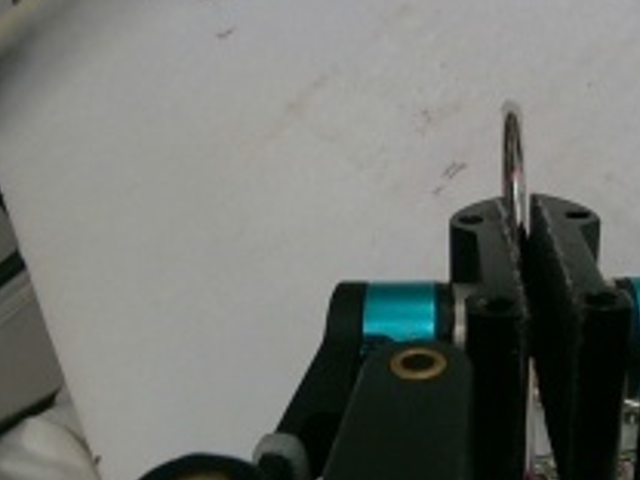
Operator: Distance, the surface at (309,426) to the surface at (583,53)?
(1) 21.2 cm (2) 13.7 cm
Robot: (1)
Operator: Could you estimate how far the surface at (583,53) is from the camera?
(1) 36.4 cm (2) 85.0 cm (3) 23.8 cm (4) 55.6 cm
Robot: (3)
Operator: Depth to the surface at (133,275), please.
(1) 14.2 cm (2) 6.7 cm (3) 3.2 cm (4) 30.1 cm
Robot: (4)
Operator: Estimate how far from the lens the surface at (44,284) is.
(1) 14.4 cm (2) 33.1 cm (3) 9.5 cm (4) 21.8 cm
Robot: (2)
Operator: Is the surface at (106,278) more than 10 cm from where the picture was taken?
(1) Yes (2) No
Robot: (1)
